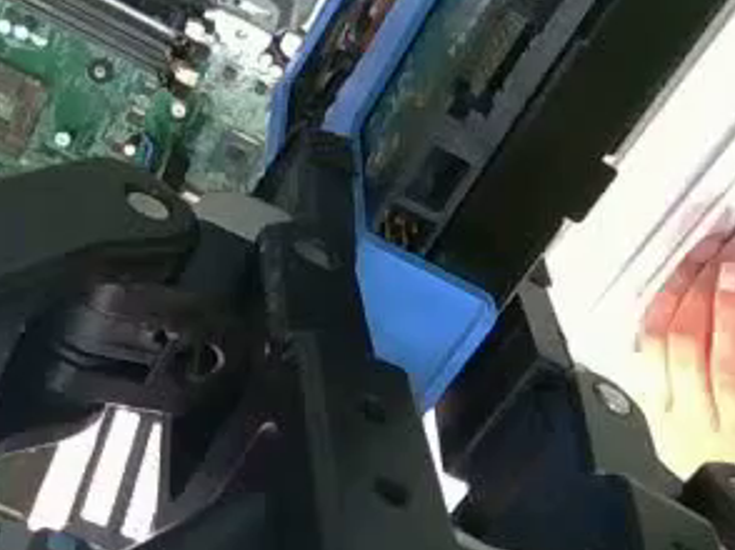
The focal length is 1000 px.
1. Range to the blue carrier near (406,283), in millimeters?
Somewhere near 122 millimeters.
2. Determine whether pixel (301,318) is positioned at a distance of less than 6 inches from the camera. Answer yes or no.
Yes.
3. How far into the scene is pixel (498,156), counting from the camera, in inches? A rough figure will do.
5 inches or so.
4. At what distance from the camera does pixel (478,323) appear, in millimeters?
Close to 127 millimeters.
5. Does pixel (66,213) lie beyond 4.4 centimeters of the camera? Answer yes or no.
Yes.
